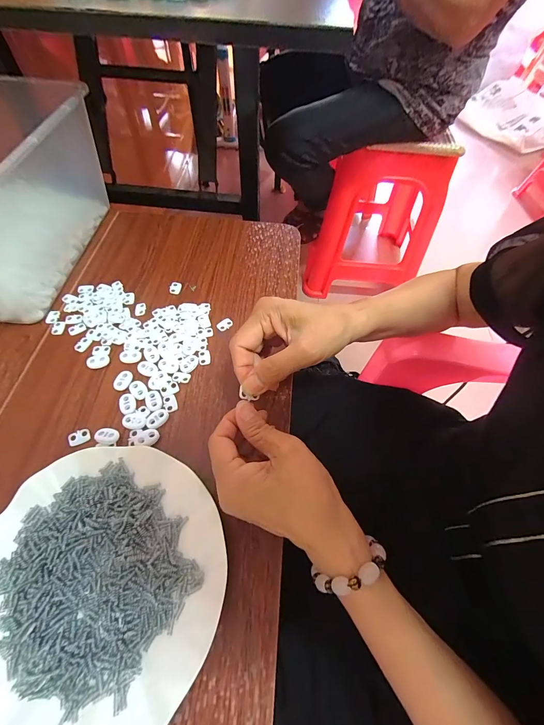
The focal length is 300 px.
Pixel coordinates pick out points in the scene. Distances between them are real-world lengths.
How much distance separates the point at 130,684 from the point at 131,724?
0.059ft

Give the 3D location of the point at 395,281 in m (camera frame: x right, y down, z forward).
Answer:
(0.411, -0.269, 1.005)

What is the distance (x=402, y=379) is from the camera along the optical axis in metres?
0.431

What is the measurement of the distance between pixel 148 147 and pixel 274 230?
5.184ft

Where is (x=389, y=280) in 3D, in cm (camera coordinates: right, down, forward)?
(38.7, -27.1, 100.2)

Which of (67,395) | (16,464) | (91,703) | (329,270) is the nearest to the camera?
(91,703)

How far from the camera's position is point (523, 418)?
0.338m

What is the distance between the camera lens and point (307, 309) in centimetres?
25.6

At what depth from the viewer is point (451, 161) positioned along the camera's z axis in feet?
2.500

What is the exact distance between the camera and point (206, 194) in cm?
54.8

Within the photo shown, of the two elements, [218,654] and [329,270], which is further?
[329,270]

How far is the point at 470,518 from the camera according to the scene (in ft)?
1.010

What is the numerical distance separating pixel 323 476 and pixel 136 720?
185 millimetres

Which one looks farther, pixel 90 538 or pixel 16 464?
pixel 16 464

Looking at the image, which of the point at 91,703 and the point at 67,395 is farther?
the point at 67,395

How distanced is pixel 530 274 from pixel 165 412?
35.7cm

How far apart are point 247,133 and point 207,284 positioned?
33.62 inches

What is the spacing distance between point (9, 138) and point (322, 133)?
0.572 m

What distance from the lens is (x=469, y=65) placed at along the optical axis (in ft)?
1.998

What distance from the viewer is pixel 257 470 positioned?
21.6 cm

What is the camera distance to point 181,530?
9.64 inches

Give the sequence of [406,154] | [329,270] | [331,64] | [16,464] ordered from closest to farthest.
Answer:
[16,464], [331,64], [406,154], [329,270]

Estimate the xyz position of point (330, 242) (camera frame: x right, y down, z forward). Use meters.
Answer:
(0.185, -0.379, 0.955)
